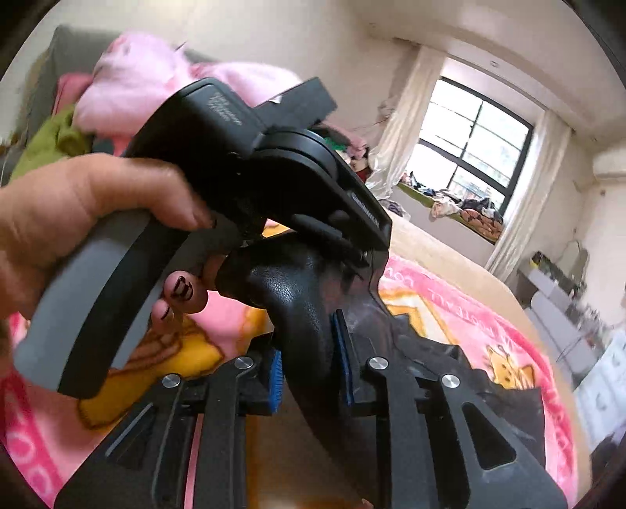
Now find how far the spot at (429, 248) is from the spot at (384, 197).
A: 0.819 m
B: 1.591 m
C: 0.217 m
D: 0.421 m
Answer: B
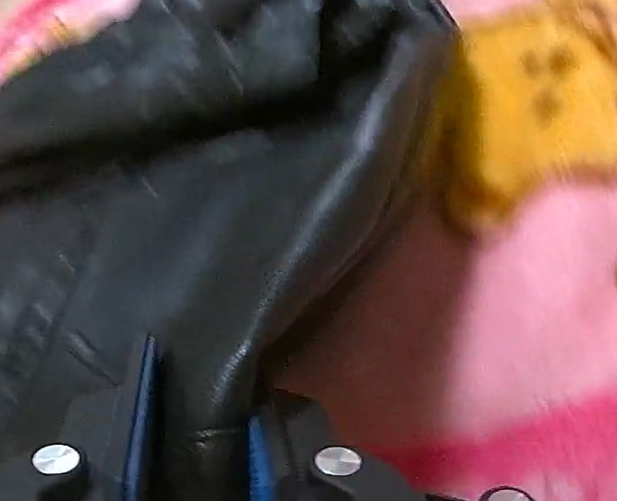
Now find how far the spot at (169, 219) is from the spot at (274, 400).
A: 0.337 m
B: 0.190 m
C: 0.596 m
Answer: B
